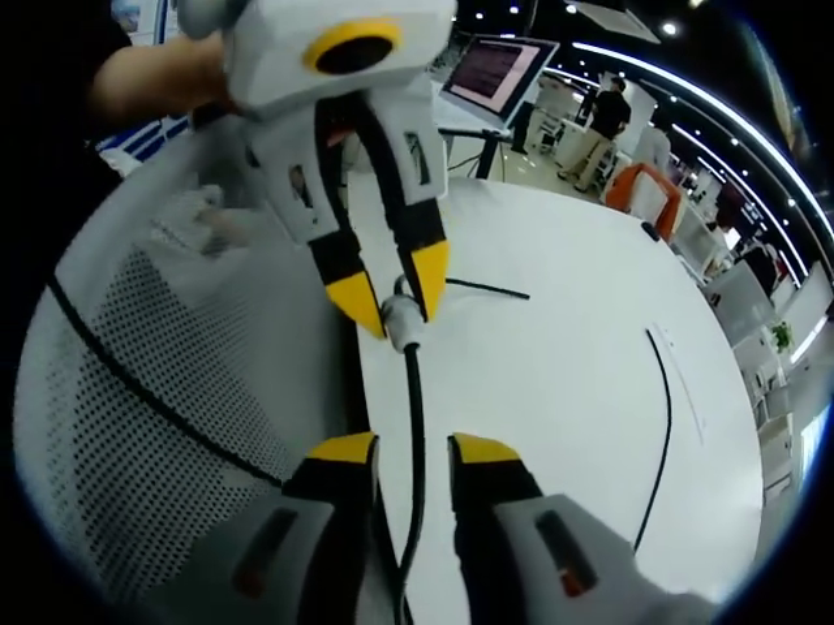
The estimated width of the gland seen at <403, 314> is 20 millimetres.
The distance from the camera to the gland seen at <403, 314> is 145 millimetres.
